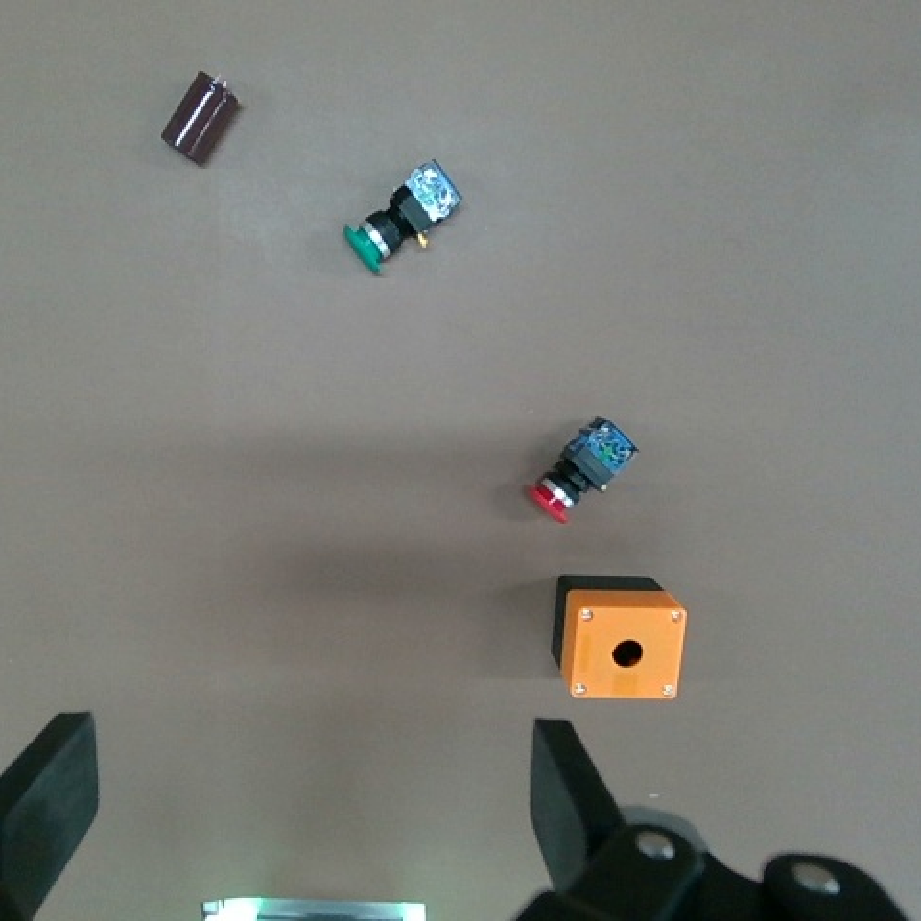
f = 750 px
### quick check: the red-capped button at (x=578, y=472) left or right of the tool tip
right

### If the end effector travels 30in straight along where it's pointed, does it stop short of the green-capped button at (x=401, y=213)? Reply YES or NO.
NO

### The orange box at (x=624, y=643) within 10in of the fingers' ends? Reply YES or NO.
NO

### would 30in of forward travel leave the gripper short of the red-capped button at (x=578, y=472)
Reply YES or NO.
NO

### Does the green-capped button at (x=401, y=213) appear on the right-hand side relative to the gripper? Reply YES or NO.
YES

### In the end effector's frame, where vertically is the red-capped button at (x=578, y=472) compared with the gripper's line of pointing?
up 0.4in

